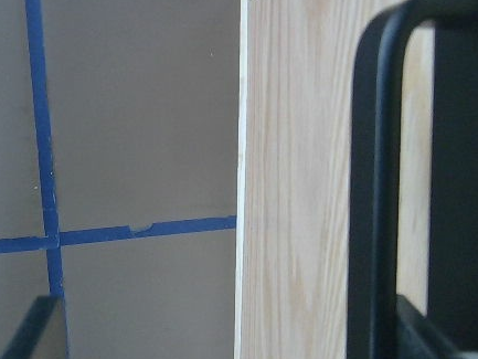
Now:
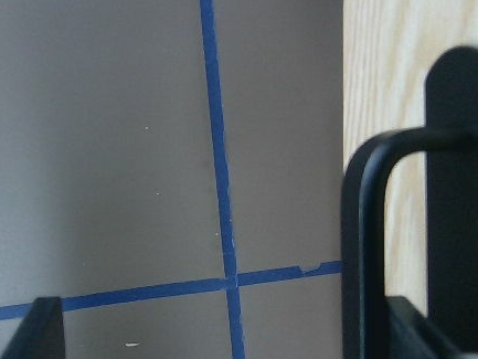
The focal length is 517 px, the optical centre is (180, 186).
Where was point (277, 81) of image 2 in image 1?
[107, 22]
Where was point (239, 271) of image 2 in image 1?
[61, 229]
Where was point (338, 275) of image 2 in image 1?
[172, 236]
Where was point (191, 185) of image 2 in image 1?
[7, 131]
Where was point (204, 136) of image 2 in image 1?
[23, 77]
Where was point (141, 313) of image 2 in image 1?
out of view
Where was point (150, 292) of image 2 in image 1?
out of view
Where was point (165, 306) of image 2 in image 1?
out of view
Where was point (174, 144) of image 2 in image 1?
out of view
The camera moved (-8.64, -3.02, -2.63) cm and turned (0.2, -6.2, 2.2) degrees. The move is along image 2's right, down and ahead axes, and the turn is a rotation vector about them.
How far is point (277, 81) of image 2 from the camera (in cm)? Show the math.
In image 1: (107, 22)
Lens distortion: small
Corrected for the turn = (107, 22) rotated by (-0.2, 6.2, -2.2) degrees = (157, 27)
Parallax in x = 157 − 277 = -120 px
Pixels from centre = 157 − 180 = -23 px
Depth = (focal length × move right − pixels from centre × move ahead) / parallax = (517 × (-8.64) − (-23) × (-2.63)) / (-120) = (-4466.88 − 60.49) / (-120) = -4527.37 / (-120) = 37.7 cm
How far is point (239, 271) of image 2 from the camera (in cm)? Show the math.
In image 1: (61, 229)
Lens distortion: small
Corrected for the turn = (61, 229) rotated by (-0.2, 6.2, -2.2) degrees = (120, 233)
Parallax in x = 120 − 239 = -119 px
Pixels from centre = 120 − 180 = -60 px
Depth = (focal length × move right − pixels from centre × move ahead) / parallax = (517 × (-8.64) − (-60) × (-2.63)) / (-119) = (-4466.88 − 157.8) / (-119) = -4624.68 / (-119) = 38.9 cm
